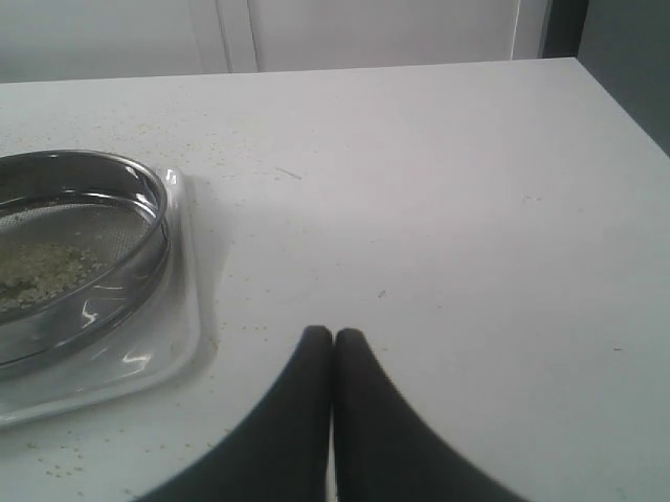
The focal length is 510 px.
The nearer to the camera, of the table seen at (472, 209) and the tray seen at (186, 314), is the tray.
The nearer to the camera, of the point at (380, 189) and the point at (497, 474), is the point at (497, 474).
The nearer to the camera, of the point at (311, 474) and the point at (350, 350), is the point at (311, 474).
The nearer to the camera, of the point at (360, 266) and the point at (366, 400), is the point at (366, 400).
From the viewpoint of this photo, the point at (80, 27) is 919 mm away.
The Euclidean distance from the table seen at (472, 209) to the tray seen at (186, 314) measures 239 mm.
